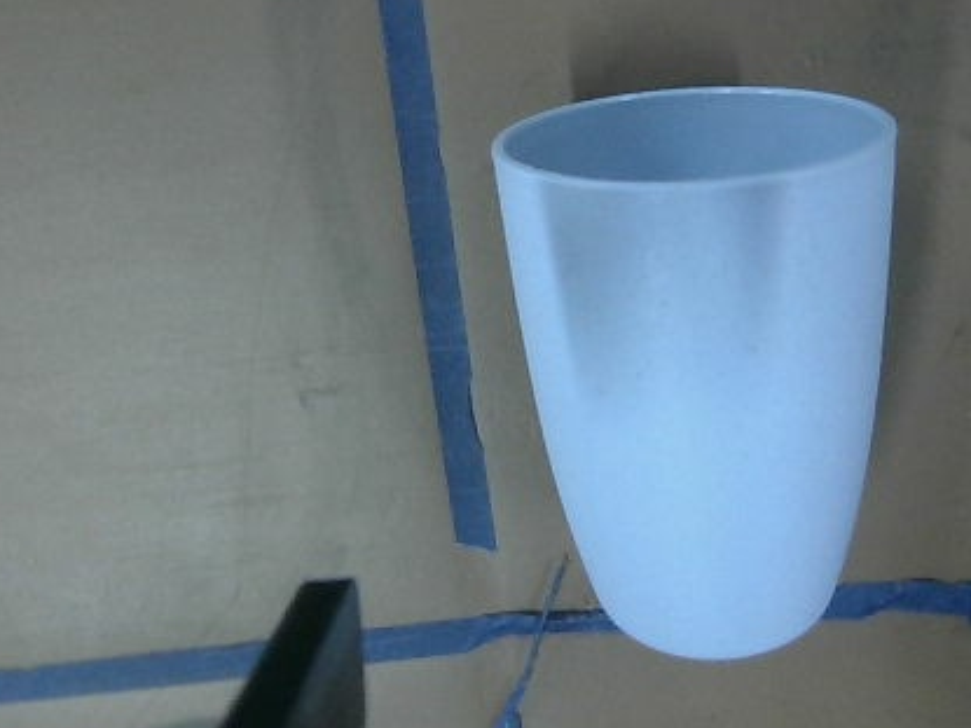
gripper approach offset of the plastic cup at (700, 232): 2.9 cm
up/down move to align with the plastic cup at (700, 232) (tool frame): up 5.1 cm
